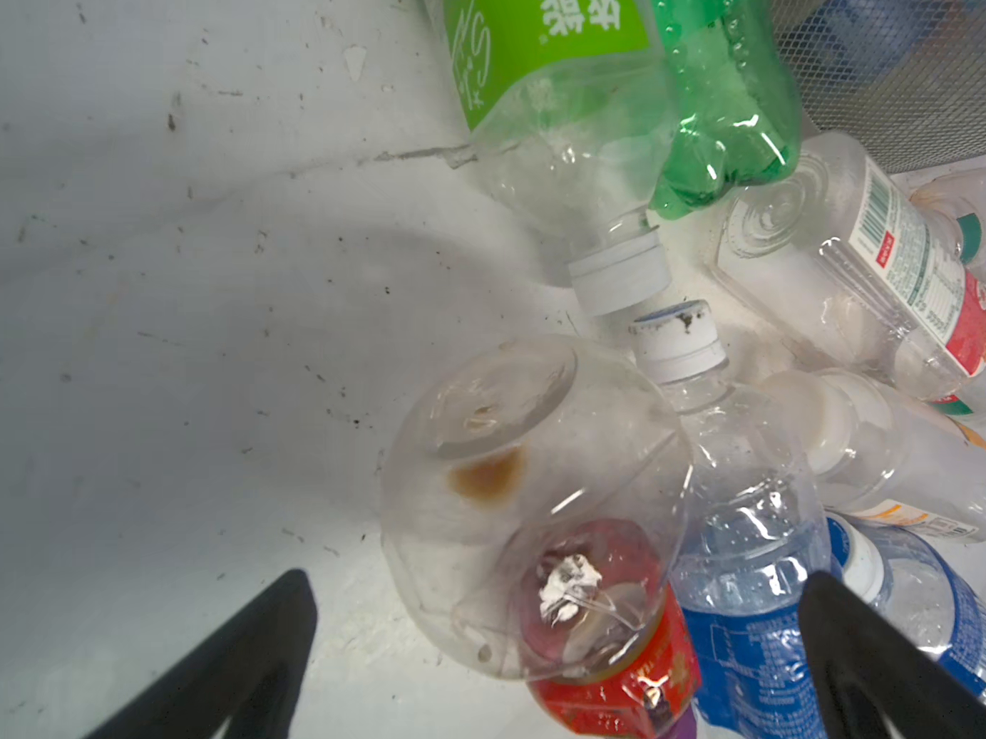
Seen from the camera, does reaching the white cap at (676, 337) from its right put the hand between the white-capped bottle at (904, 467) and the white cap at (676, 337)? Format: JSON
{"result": "yes"}
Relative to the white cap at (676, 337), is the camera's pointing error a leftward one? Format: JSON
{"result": "yes"}
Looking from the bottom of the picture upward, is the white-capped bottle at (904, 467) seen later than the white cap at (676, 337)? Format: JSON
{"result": "no"}
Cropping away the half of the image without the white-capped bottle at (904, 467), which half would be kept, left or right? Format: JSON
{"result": "right"}
